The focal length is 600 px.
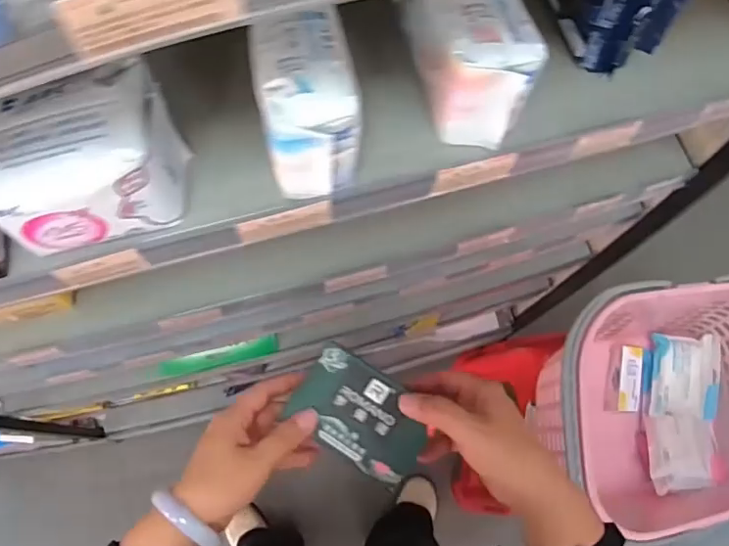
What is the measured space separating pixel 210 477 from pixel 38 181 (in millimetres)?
224

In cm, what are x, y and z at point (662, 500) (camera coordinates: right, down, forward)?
(44.2, 33.5, 75.8)

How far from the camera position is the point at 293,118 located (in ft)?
0.913

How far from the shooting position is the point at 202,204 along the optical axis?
346 mm

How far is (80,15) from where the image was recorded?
0.152 meters

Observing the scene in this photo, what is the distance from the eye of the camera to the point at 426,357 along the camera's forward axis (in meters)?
1.266

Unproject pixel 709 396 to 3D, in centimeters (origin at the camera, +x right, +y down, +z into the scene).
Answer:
(55.8, 20.6, 84.1)

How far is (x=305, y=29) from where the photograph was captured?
28.8 centimetres

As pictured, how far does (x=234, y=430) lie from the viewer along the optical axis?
403mm

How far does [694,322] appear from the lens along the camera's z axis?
0.846 metres

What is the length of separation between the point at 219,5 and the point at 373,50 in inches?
8.96

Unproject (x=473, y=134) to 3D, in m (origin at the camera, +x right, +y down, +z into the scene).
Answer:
(0.067, -0.082, 0.354)

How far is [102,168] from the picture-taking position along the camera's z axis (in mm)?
268

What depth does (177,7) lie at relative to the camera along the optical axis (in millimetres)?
166
